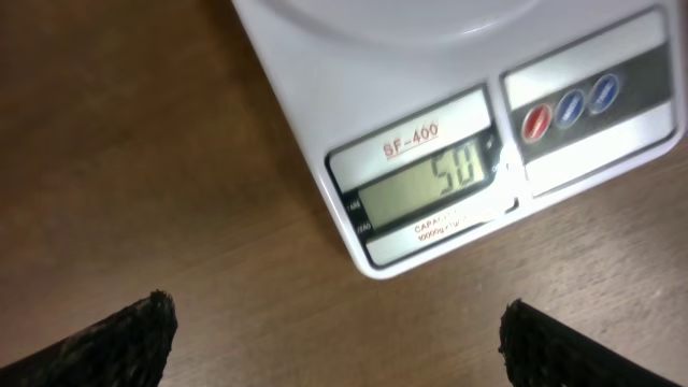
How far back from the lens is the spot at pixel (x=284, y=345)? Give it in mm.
Somewhere near 172 millimeters.
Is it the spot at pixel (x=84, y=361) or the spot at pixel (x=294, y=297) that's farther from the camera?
I'd go with the spot at pixel (x=294, y=297).
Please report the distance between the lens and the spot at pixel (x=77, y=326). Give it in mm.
Roughly 163 millimeters.
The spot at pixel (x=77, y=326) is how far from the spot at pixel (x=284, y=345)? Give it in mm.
They're about 97 millimeters apart.
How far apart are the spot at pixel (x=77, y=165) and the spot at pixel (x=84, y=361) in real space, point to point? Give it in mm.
118 millimeters
